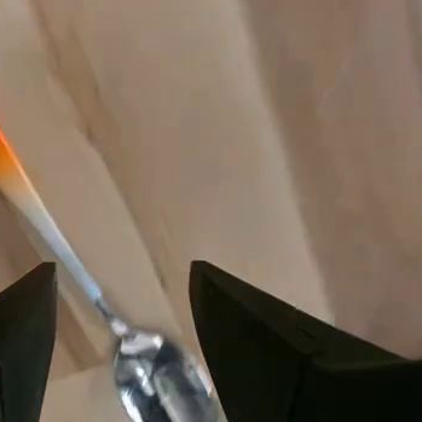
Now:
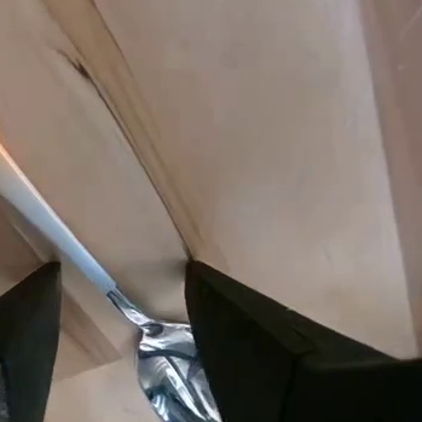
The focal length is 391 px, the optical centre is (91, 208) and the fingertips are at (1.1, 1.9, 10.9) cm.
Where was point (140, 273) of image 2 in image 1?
[121, 284]
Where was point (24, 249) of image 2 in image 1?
[34, 257]
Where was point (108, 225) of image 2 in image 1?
[97, 242]
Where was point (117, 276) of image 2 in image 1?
[103, 285]
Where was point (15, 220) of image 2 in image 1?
[30, 235]
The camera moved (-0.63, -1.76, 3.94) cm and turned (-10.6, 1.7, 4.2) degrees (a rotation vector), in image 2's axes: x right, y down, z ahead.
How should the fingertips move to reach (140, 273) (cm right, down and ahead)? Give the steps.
In image 1: (121, 284)
Lens distortion: small
Corrected for the turn = (121, 284) rotated by (10.6, -1.7, -4.2) degrees = (112, 209)
Disparity in y = 209 - 273 = -64 px
Pixels from centre = 209 - 208 = 1 px
Depth = (focal length * move down - pixels from centre * move ahead) / disparity = (391 * (-1.76) - 1 * 3.94) / (-64) = (-688.16 - 3.94) / (-64) = -692.1 / (-64) = 10.8 cm
Right of the camera = (x - centre x) * depth / focal length = (140 - 91) * 10.8 / 391 = 1.4 cm
Down from the camera = (y - centre y) * depth / focal length = (273 - 208) * 10.8 / 391 = 1.8 cm
From the fingertips = (right, down, depth) - fingertips = (1.4, 1.8, 10.8) - (1.1, 1.9, 10.9) = (0.3, -0.1, -0.1) cm
Would closing now pinch that exact spot? yes
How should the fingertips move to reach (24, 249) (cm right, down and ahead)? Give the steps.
In image 1: (34, 257)
Lens distortion: small
Corrected for the turn = (34, 257) rotated by (10.6, -1.7, -4.2) degrees = (24, 189)
Disparity in y = 189 - 249 = -60 px
Pixels from centre = 189 - 208 = -19 px
Depth = (focal length * move down - pixels from centre * move ahead) / disparity = (391 * (-1.76) - (-19) * 3.94) / (-60) = (-688.16 - (-74.86)) / (-60) = -613.3 / (-60) = 10.2 cm
Right of the camera = (x - centre x) * depth / focal length = (24 - 91) * 10.2 / 391 = -1.7 cm
Down from the camera = (y - centre y) * depth / focal length = (249 - 208) * 10.2 / 391 = 1.1 cm
From the fingertips = (right, down, depth) - fingertips = (-1.7, 1.1, 10.2) - (1.1, 1.9, 10.9) = (-2.8, -0.8, -0.7) cm
Would closing now pinch that exact spot? maybe
